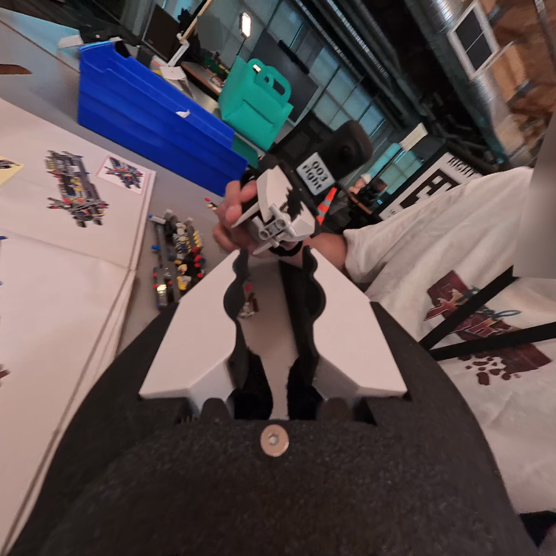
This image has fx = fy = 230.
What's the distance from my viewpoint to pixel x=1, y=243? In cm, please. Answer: ~17.5 centimetres
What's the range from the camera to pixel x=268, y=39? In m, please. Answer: ~4.821 metres
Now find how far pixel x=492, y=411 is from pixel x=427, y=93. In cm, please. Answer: ~629.4 centimetres
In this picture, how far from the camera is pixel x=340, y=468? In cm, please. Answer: ~4.5 centimetres
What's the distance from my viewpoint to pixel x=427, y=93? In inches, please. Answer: ~179.1 inches
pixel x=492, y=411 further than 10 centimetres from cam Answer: yes
